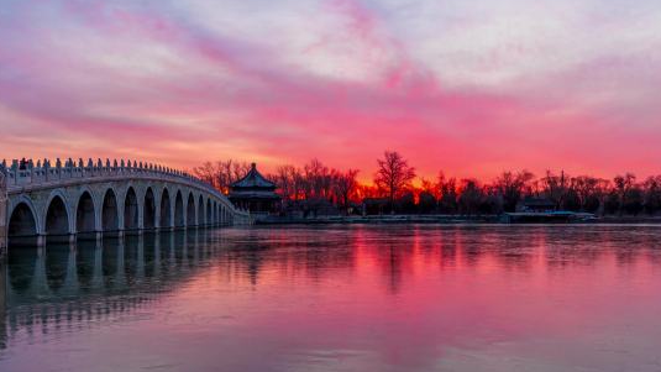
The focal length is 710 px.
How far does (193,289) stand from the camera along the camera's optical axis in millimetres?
17038

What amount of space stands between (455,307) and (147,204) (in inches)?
1843

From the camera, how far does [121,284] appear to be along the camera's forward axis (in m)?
18.4

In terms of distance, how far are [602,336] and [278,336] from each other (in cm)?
498

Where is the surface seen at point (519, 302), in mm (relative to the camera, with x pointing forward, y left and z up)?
(14894, -3865, -2377)

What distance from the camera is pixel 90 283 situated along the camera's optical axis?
18.7 metres

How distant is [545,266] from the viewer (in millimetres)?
23558

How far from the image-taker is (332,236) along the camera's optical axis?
158ft

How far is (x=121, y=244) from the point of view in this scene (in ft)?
125

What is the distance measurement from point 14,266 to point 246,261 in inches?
311

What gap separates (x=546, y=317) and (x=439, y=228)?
56963 mm

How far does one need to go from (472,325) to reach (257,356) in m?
4.22

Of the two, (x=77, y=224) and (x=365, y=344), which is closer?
(x=365, y=344)

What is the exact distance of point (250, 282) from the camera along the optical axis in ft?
61.0

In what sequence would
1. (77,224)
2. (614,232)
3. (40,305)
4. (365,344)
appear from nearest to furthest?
(365,344), (40,305), (77,224), (614,232)

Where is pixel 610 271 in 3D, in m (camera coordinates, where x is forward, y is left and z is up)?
(21.94, -8.41, -2.55)

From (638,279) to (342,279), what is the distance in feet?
25.9

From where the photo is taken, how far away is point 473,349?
33.5 ft

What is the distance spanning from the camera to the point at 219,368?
8832mm

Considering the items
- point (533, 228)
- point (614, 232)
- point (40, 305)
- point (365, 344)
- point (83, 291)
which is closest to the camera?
point (365, 344)

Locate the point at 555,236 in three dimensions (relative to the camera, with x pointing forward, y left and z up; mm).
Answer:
(47448, -14651, -3297)

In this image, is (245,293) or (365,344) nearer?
(365,344)

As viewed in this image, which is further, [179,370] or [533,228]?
[533,228]
